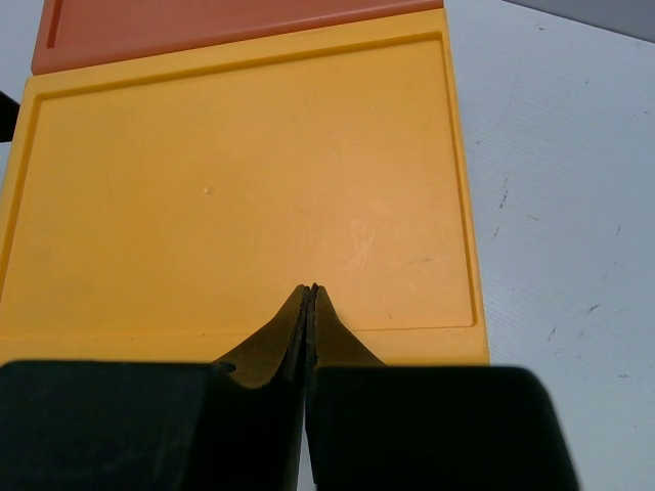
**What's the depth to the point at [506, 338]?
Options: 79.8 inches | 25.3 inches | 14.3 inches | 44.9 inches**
14.3 inches

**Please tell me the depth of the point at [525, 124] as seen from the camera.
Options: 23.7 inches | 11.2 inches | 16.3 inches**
16.3 inches

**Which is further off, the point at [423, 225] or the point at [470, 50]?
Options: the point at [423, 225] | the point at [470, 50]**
the point at [470, 50]

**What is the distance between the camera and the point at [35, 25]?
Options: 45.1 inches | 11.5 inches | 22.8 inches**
22.8 inches

